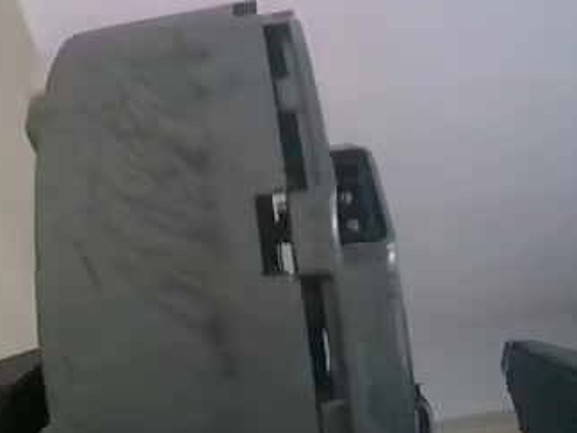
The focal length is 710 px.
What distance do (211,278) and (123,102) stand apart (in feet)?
0.084

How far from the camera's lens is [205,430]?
68 mm

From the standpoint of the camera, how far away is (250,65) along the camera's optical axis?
0.086 m

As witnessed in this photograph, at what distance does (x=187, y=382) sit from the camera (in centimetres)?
7.0

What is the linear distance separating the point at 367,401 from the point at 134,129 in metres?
0.041

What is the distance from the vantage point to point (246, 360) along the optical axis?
0.232ft

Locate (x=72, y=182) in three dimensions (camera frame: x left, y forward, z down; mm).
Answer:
(25, 79, -4)

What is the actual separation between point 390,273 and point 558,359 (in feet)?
0.078

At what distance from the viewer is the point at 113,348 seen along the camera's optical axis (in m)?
0.070

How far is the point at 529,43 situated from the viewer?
2.926 ft

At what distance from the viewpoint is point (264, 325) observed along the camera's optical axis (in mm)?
72

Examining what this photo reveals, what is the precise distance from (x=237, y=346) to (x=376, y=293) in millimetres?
18

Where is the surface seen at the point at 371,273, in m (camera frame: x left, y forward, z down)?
(-0.009, 0.083, 0.007)

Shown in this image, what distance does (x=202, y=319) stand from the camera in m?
0.072

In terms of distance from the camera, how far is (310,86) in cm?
8.7

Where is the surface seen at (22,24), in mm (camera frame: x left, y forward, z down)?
(264, 697, -190)

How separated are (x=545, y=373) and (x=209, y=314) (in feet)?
0.148
